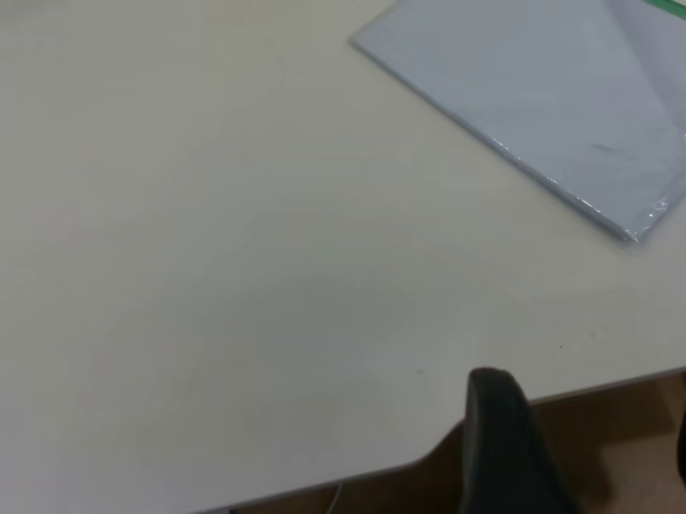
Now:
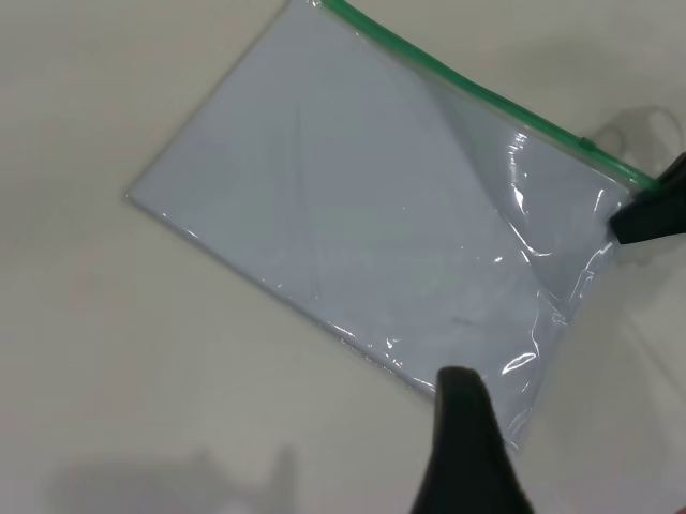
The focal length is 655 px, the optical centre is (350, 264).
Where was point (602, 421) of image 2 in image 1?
out of view
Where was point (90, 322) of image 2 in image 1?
[309, 113]
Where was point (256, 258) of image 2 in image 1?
[434, 88]
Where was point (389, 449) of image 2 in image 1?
[521, 232]
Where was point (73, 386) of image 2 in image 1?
[291, 149]
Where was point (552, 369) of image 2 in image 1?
out of view
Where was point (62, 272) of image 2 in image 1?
[297, 81]
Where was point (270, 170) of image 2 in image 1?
[454, 32]
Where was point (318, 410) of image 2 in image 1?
[466, 195]
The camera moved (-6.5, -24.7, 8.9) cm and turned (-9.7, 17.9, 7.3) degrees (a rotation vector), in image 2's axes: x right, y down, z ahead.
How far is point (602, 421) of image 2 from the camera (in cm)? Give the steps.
Same point in image 1: out of view, so can't triangulate
Depth by eye ~ 48.0 cm
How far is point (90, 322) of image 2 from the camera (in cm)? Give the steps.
Same point in image 1: (309, 113)
Lens distortion: small
Without the rotation = (309, 113) rotated by (9.7, -17.9, -7.3) degrees = (53, -6)
Parallax in y = -6 - 322 = -328 px
Pixels from centre = -6 - 264 = -270 px
Depth = (focal length * move down - pixels from centre * move ahead) / parallax = (655 * (-24.7) - (-270) * 8.9) / (-328) = (-16178.5 - (-2403)) / (-328) = -13775.5 / (-328) = 42.0 cm
